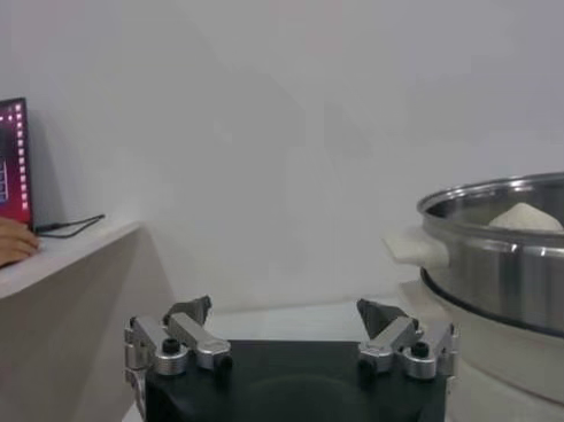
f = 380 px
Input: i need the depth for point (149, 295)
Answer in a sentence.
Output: Looking through the camera, point (149, 295) is about 74.3 cm away.
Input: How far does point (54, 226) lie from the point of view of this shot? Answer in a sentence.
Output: Point (54, 226) appears at a camera distance of 69.8 cm.
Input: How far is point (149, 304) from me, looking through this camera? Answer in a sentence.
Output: Along the camera's viewing axis, point (149, 304) is 74.6 cm out.
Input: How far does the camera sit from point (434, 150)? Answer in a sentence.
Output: The estimated depth of point (434, 150) from the camera is 65.3 cm.
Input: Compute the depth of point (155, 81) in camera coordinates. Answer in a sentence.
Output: From where the picture was taken, point (155, 81) is about 67.7 cm away.
